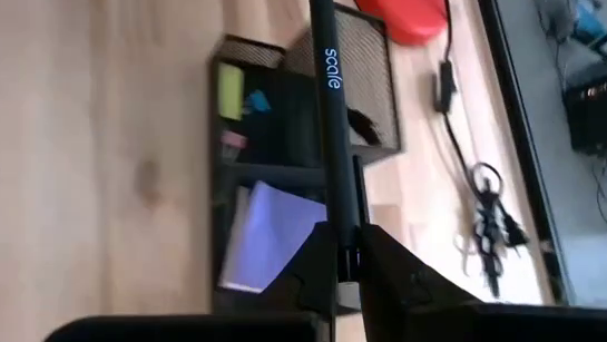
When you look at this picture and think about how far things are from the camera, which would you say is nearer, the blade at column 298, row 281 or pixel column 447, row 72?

This photo doesn't show any blade.

Point to a black pen, then give the depth in inches.

column 325, row 108, 4.4 inches

